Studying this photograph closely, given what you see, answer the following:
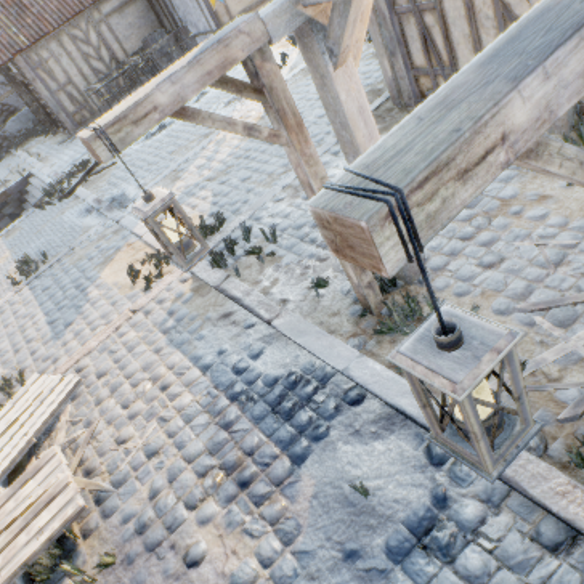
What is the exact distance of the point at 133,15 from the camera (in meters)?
19.5

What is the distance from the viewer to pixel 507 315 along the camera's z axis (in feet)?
15.4

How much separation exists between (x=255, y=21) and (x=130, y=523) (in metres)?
4.48

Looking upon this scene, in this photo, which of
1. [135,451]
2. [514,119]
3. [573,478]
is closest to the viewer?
[514,119]

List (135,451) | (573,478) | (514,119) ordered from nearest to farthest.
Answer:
(514,119) < (573,478) < (135,451)

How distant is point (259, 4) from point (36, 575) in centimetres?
1781

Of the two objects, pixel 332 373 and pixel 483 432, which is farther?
pixel 332 373

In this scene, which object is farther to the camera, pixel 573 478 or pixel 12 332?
pixel 12 332

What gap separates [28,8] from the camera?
18251 mm

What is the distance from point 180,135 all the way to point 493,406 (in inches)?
512

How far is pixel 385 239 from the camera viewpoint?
132cm

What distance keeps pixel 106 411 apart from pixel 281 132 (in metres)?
4.13

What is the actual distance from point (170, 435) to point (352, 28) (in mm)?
4210

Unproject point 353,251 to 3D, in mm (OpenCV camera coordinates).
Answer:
(169, -107, 1425)

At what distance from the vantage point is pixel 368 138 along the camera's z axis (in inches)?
183

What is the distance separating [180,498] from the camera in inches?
189

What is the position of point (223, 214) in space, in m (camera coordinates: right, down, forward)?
(-1.17, -1.30, 8.93)

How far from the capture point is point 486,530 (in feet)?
11.2

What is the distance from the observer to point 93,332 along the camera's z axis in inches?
313

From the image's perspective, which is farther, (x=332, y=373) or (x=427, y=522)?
(x=332, y=373)

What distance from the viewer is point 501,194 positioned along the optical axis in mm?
6008

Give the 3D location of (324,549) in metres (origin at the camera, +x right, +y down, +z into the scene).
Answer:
(0.25, 1.99, 3.81)

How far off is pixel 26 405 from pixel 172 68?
5.35 metres
